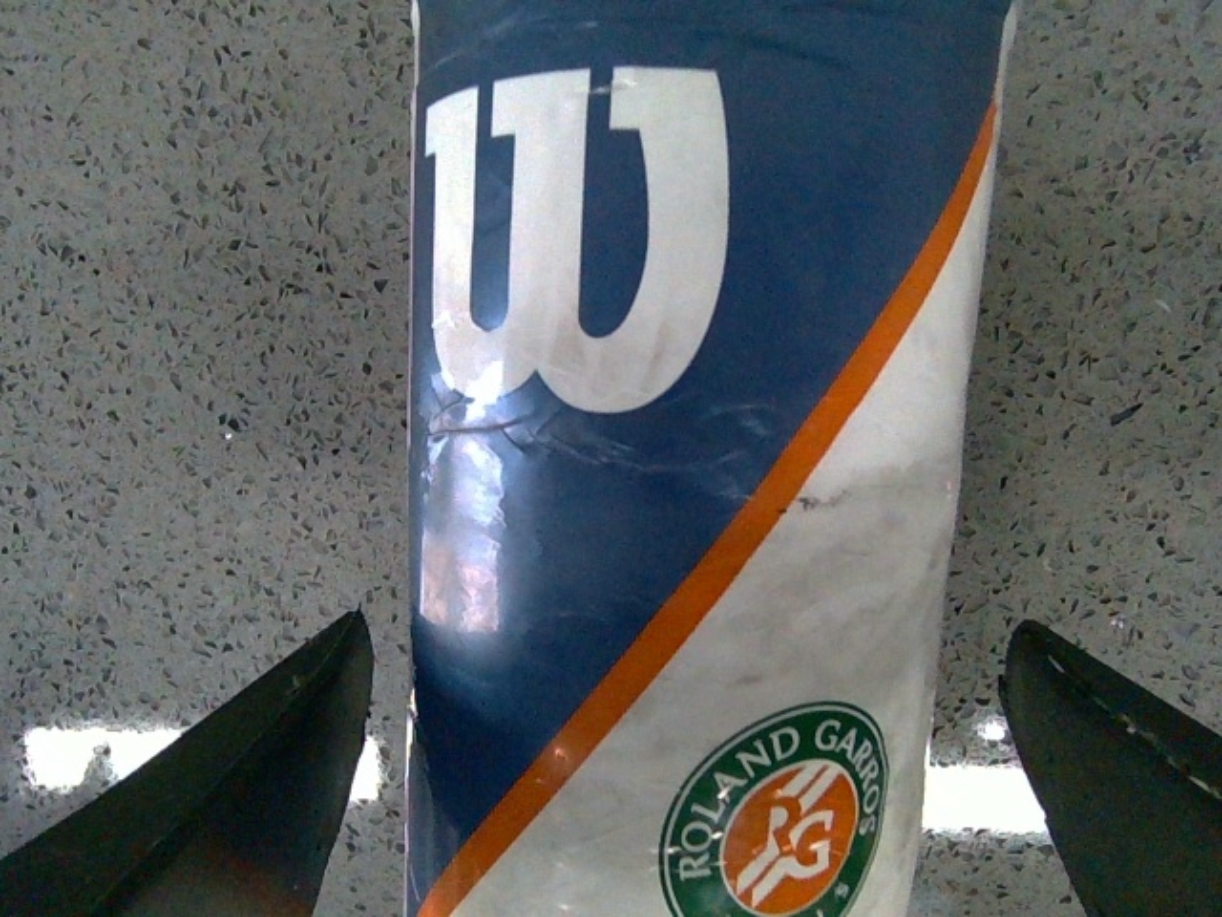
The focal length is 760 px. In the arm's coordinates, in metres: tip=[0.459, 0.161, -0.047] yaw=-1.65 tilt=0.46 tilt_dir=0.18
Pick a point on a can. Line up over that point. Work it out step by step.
Can: at (701, 214)
Where the gripper would land: (671, 638)
Offset right in the image: about 0.002 m
Offset up in the image: about 0.047 m
Image right, in the arm's axes = (cos(yaw), sin(yaw)) = (cos(-1.65), sin(-1.65)) = (-0.079, -0.997)
Image up, in the arm's axes = (-sin(yaw), cos(yaw)) = (0.997, -0.079)
Move = offset right * image right + offset up * image up = 0.002 * (-0.079, -0.997) + 0.047 * (0.997, -0.079) = (0.047, -0.006) m
New position = tip + move = (0.459, 0.161) + (0.047, -0.006) = (0.506, 0.155) m
Length of the move = sqrt(0.047^2 + (-0.006)^2) = 0.047 m
Lined up to begin with (within 0.02 m)? 0.047 >= 0.02, so no
